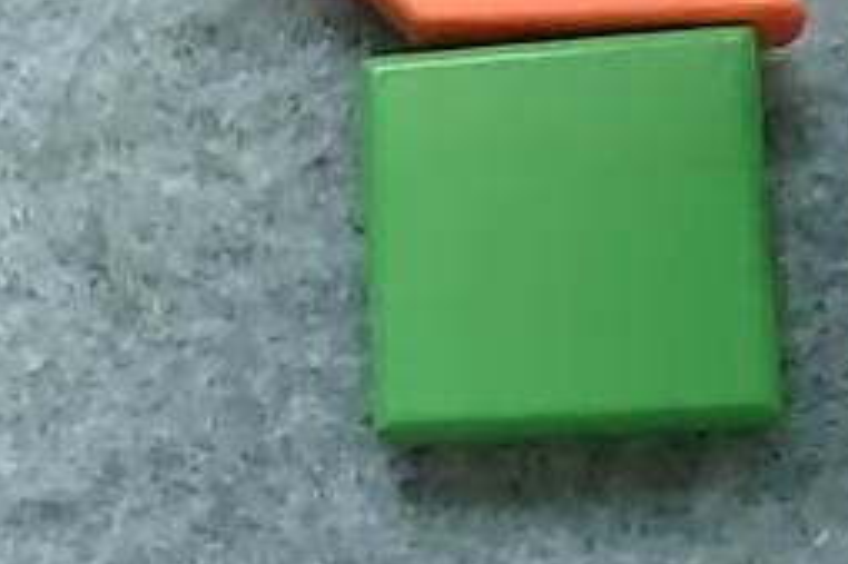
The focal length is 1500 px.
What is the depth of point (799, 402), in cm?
13.5
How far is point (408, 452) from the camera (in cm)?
14.0
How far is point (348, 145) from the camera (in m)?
0.145
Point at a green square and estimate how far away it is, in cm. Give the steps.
Pixel: (569, 211)
Edges: (370, 246), (770, 226)
Size in pixels = √((770 − 370)² + (246 − 226)²) = 400 px
Actual size ≈ 3.4 cm
Depth = focal length × actual size / size in pixels = 1500 × 3.4 / 400 = 12.8 cm
